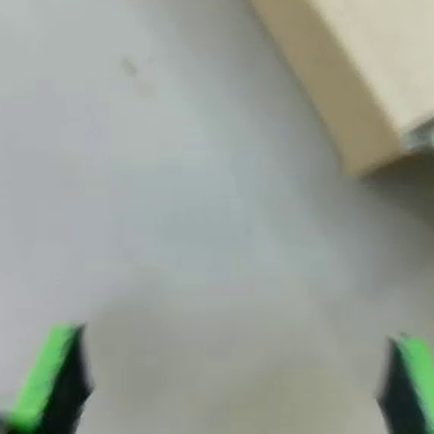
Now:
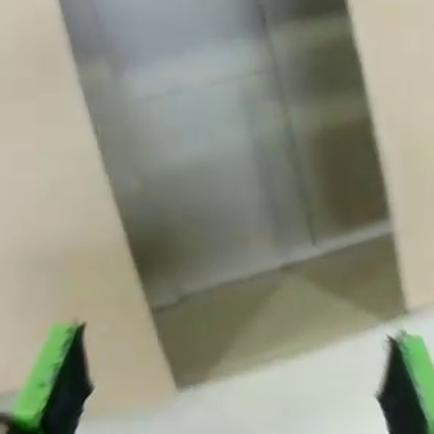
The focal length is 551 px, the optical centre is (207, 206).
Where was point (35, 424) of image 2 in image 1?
on the gripper
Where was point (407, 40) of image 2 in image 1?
out of view
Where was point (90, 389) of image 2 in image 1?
on the gripper
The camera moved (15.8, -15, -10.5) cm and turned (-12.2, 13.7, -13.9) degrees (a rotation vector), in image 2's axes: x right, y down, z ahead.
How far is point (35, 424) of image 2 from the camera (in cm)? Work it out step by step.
In image 1: it moves with the camera, so can't triangulate
Estimated depth: about 10.0 cm
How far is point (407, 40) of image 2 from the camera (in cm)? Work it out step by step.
In image 1: out of view, so can't triangulate
Estimated depth: about 21.4 cm
